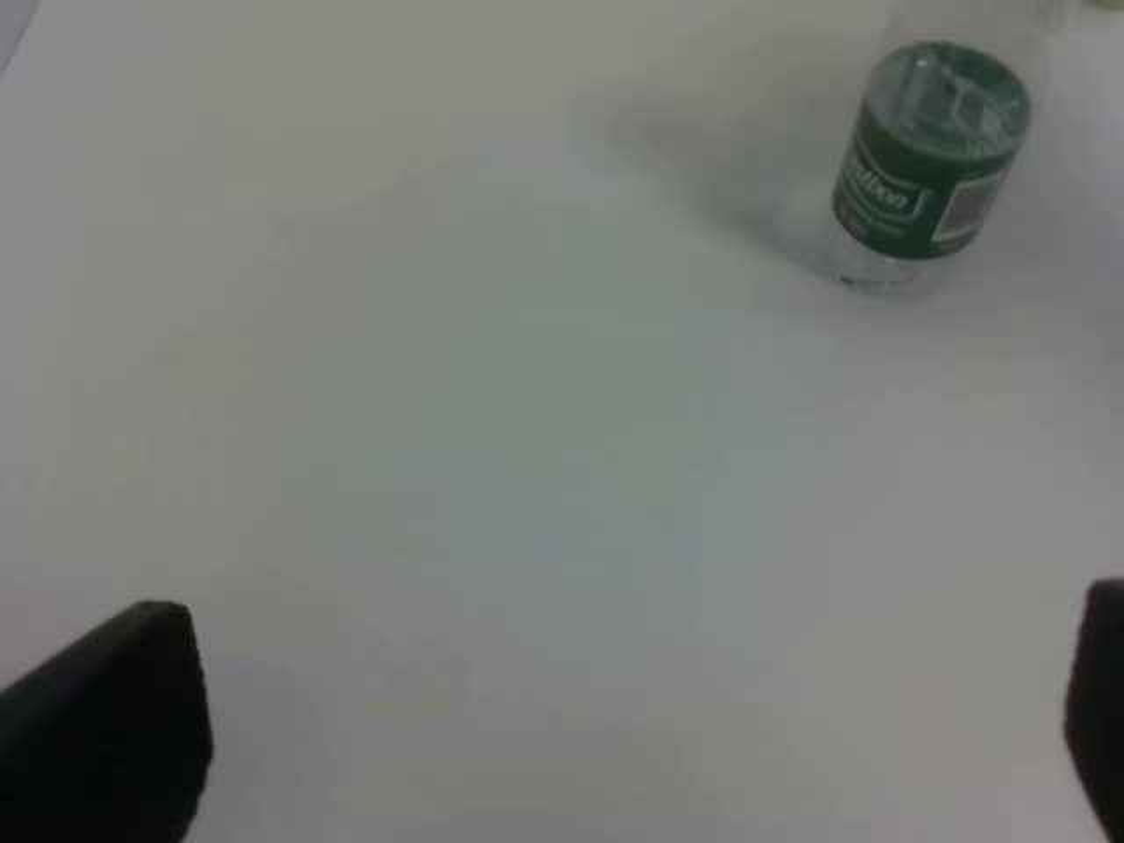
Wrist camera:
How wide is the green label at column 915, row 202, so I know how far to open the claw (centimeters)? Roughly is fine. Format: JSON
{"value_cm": 5}
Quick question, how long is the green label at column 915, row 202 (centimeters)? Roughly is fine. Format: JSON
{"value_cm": 8}
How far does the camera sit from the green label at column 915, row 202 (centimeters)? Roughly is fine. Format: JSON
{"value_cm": 37}
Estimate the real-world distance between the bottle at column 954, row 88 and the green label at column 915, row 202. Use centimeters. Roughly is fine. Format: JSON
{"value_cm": 4}
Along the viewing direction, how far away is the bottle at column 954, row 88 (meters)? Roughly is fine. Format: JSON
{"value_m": 0.34}
